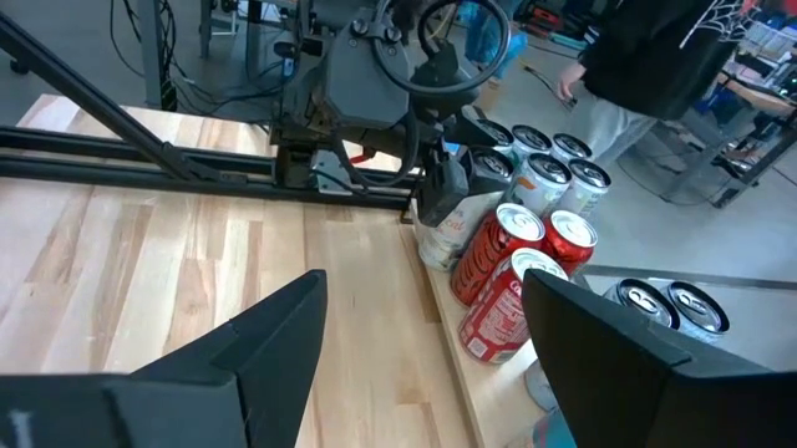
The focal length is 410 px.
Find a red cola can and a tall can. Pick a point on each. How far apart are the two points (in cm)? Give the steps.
Red cola can: at (511, 230), depth ≈ 40.4 cm
Tall can: at (704, 317), depth ≈ 33.9 cm
Gap across the image ≈ 16.3 cm
Depth gap = 40.4 - 33.9 = 6.5 cm
Total distance = √(gap across the image² + depth gap²) = √(16.3² + 6.5²) = 17.5 cm
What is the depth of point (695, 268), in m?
2.380
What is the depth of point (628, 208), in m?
2.694
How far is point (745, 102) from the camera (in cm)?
275.0
